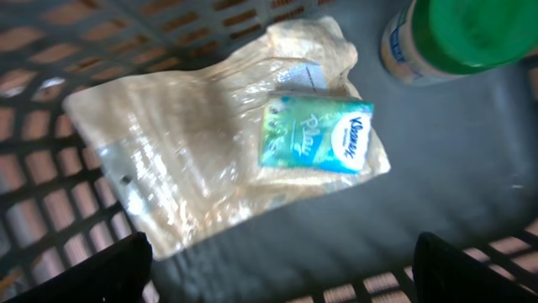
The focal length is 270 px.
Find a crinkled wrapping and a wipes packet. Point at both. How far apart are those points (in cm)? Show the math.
Crinkled wrapping: pixel (169, 125), depth ≈ 22.3 cm
Wipes packet: pixel (316, 127), depth ≈ 18.5 cm
Difference across the image ≈ 11.4 cm
Depth difference = 22.3 - 18.5 = 3.8 cm
Total distance = √(difference across the image² + depth difference²) = √(11.4² + 3.8²) = 12.0 cm
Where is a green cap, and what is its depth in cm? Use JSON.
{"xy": [473, 34], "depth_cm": 15.1}
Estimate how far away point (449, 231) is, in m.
0.25
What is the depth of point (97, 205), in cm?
22.0
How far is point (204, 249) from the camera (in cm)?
26.2
